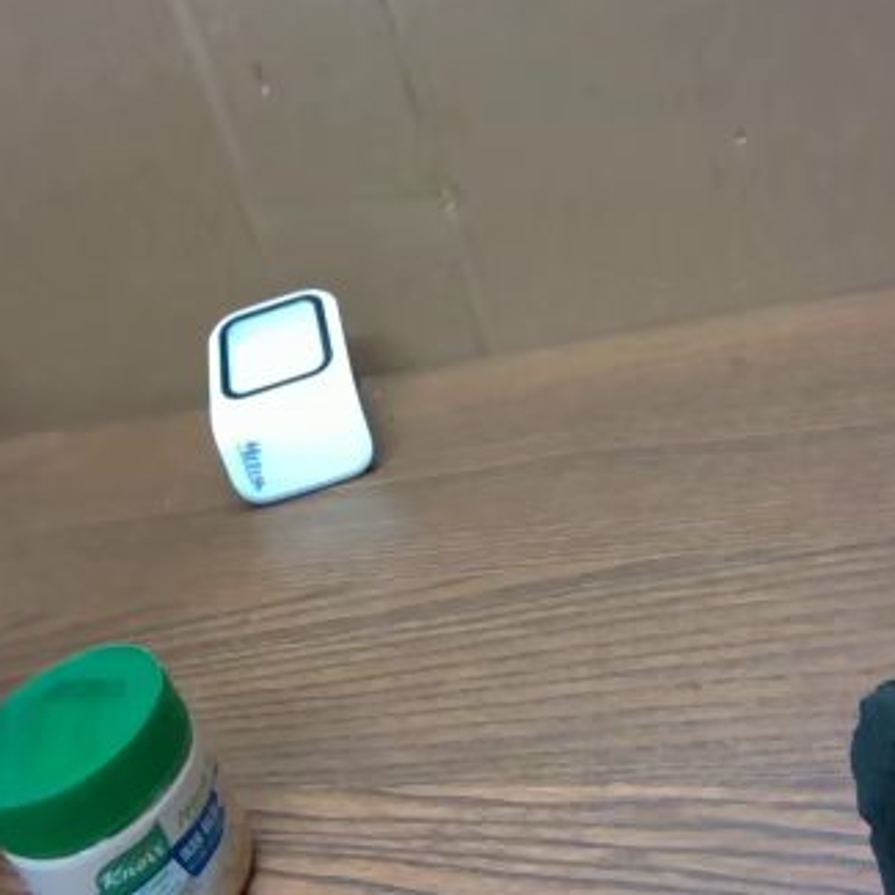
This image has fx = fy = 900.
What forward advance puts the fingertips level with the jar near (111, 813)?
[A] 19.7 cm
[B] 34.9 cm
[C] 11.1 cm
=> C
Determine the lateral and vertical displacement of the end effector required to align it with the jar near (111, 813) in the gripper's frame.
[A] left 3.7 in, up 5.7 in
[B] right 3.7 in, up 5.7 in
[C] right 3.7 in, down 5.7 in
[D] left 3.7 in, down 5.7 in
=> D
